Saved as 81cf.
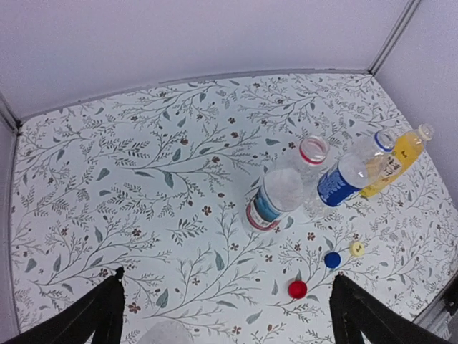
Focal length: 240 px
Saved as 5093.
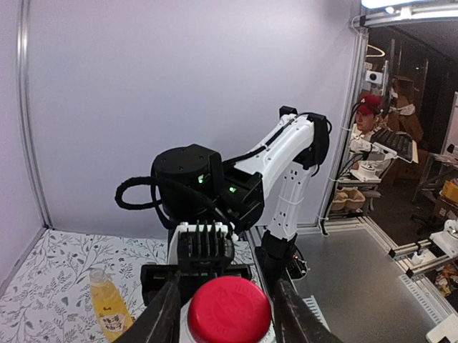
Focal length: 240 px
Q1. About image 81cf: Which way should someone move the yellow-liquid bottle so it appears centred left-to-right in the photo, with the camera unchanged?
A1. left

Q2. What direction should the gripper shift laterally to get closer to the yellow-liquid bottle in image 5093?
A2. left

